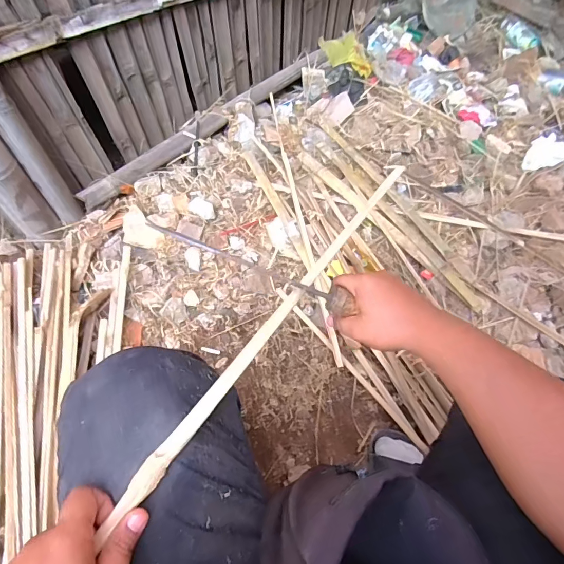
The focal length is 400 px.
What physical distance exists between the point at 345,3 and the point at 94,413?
4.467ft

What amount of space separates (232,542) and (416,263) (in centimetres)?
71.7

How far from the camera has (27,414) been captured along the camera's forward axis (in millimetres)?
671

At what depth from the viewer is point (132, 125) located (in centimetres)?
90.6

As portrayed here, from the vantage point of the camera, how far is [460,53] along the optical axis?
126.2 centimetres

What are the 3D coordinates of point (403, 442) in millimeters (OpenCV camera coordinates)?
(223, 293, 727)

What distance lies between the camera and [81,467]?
1.155 feet

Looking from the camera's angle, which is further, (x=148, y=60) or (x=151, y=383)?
(x=148, y=60)

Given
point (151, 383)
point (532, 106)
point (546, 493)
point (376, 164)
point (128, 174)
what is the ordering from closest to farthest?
point (546, 493), point (151, 383), point (128, 174), point (376, 164), point (532, 106)

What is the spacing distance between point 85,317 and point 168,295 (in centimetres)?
16.7

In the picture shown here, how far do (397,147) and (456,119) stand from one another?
0.631ft

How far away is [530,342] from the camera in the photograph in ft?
2.750

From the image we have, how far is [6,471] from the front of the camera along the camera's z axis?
2.082 ft

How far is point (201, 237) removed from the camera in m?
0.892

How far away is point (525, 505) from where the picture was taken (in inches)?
12.82

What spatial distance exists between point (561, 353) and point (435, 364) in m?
0.627

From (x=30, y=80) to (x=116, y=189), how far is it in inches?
9.80

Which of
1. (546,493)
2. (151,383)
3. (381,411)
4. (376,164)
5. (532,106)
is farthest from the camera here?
(532,106)

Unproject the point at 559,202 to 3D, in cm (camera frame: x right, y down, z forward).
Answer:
(70.1, -20.2, 100.1)

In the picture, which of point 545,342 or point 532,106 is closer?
point 545,342

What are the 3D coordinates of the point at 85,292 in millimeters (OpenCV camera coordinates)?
(-408, 21, 821)

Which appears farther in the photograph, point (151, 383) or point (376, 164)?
point (376, 164)

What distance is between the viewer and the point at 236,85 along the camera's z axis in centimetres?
106.5
